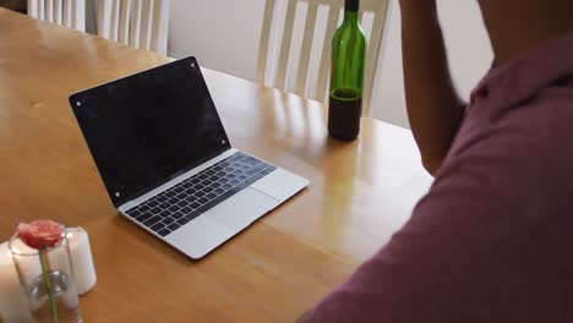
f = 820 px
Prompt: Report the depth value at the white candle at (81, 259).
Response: It's 4.0 ft away.

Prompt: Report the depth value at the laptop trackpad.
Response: It's 4.6 ft away.

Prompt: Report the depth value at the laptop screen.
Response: It's 4.7 ft away.

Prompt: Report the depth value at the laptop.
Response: It's 4.9 ft away.

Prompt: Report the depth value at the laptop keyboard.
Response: It's 4.7 ft away.

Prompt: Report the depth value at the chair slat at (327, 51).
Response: It's 6.6 ft away.

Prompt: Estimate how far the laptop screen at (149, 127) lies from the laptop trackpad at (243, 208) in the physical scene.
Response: Somewhere around 0.7 ft.

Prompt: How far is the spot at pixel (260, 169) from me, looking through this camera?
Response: Somewhere near 5.0 ft.

